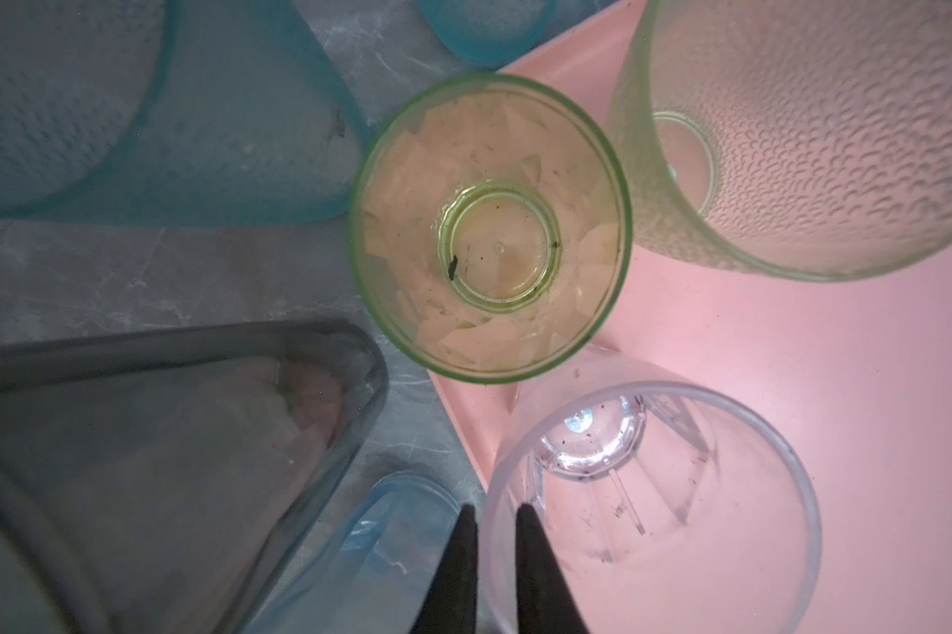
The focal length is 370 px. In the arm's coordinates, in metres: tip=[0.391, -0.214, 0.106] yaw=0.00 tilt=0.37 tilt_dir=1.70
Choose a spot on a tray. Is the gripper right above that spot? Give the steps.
Tray: at (885, 369)
Where the gripper would land: (508, 409)
Offset right in the picture: about 0.175 m
Offset up in the picture: about 0.021 m
Picture right, in the arm's axes = (cos(yaw), sin(yaw)) = (cos(0.00), sin(0.00)) = (1.000, 0.000)
Picture up, in the arm's axes = (-sin(yaw), cos(yaw)) = (0.000, 1.000)
Move = offset right * picture right + offset up * picture up = 0.175 * (1.000, 0.000) + 0.021 * (0.000, 1.000) = (0.175, 0.021) m
New position = tip + move = (0.391, -0.214) + (0.175, 0.021) = (0.566, -0.193) m
Length of the move = sqrt(0.175^2 + 0.021^2) = 0.176 m
Lined up (within 0.02 m)? 0.176 >= 0.02, so no
